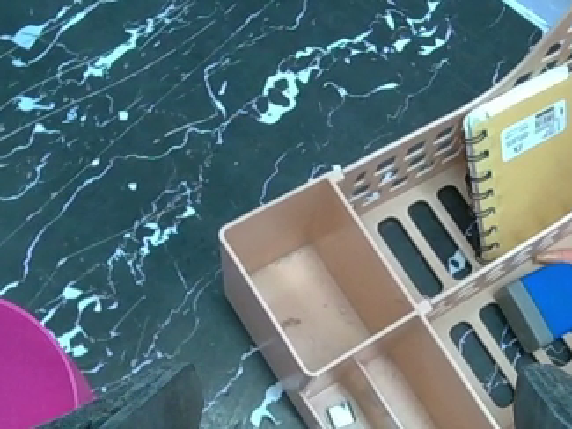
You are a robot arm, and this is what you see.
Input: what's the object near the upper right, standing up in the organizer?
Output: It's a spiral-bound notebook with a tan-yellow cover and a white sticker.
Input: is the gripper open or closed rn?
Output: It's open
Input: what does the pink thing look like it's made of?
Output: It looks like smooth plastic.
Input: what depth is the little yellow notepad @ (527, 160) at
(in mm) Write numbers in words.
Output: Three hundred ninety-five millimetres.
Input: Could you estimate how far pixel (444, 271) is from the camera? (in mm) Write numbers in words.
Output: Four hundred twenty-four millimetres.
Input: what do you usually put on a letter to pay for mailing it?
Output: A postage stamp
